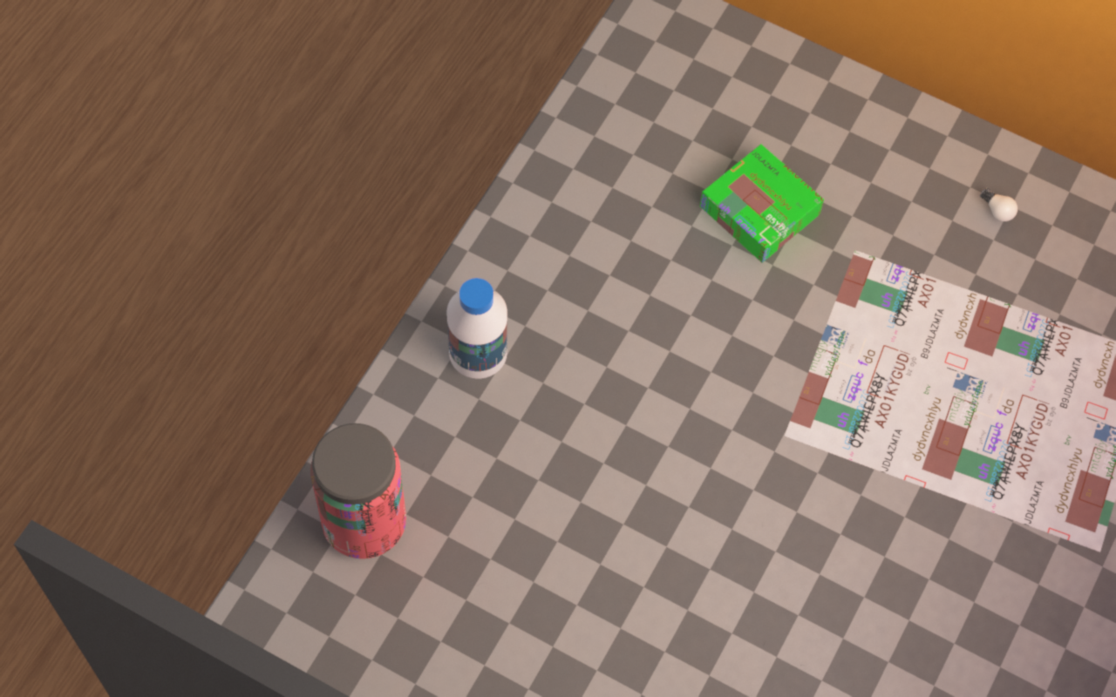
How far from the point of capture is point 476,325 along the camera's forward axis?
173.1 cm

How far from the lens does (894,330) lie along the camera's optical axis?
1844mm

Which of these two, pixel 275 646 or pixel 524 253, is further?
pixel 524 253

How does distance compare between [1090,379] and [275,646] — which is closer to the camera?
[275,646]

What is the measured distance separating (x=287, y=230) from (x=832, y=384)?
1266mm

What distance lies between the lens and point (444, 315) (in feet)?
6.037

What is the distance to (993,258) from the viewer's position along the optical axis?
1.881 m

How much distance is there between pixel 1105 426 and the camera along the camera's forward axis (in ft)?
5.922

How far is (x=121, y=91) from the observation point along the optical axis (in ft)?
9.790

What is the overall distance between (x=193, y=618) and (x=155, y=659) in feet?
0.376

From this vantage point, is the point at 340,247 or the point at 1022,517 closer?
the point at 1022,517

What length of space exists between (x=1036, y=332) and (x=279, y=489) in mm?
1211

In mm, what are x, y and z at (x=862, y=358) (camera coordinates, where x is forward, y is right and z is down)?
(1830, 283, 9)

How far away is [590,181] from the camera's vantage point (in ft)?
6.263

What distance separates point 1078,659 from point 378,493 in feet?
2.046

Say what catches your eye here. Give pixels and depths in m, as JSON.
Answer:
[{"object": "box", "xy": [761, 203], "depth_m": 1.868}, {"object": "jar", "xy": [358, 490], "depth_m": 1.610}]

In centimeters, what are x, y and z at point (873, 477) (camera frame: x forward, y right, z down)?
(177.7, 28.5, 11.7)

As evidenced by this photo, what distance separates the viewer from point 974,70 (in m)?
2.098
